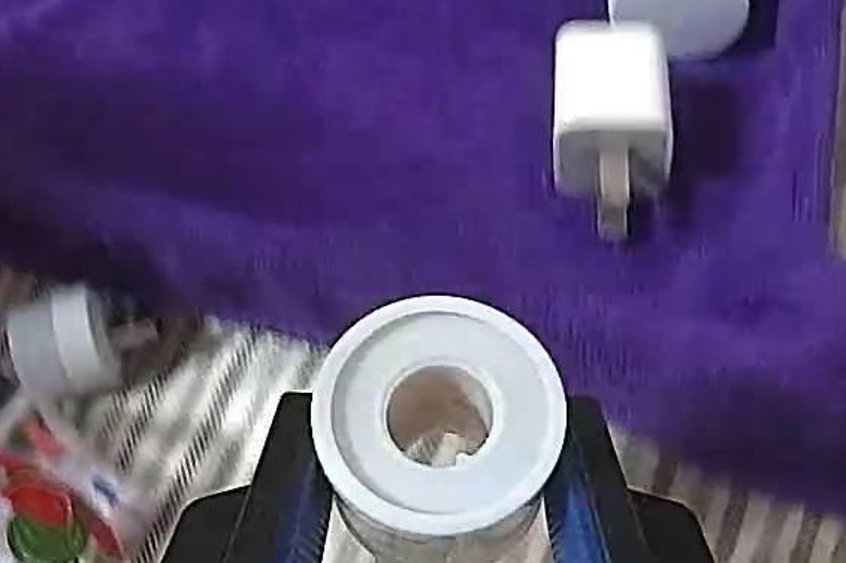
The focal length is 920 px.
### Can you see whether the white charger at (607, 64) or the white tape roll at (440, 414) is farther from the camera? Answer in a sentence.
Given the white charger at (607, 64) and the white tape roll at (440, 414), the farther one from the lens is the white charger.

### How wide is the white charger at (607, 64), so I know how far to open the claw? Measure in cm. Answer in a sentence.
The width of the white charger at (607, 64) is 2.5 centimetres.

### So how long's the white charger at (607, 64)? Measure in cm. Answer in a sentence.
Taking its longest dimension, the white charger at (607, 64) measures about 4.9 centimetres.

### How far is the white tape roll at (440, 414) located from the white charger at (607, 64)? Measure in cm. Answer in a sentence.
Taking depth into account, the white tape roll at (440, 414) and the white charger at (607, 64) are 11.3 centimetres apart.

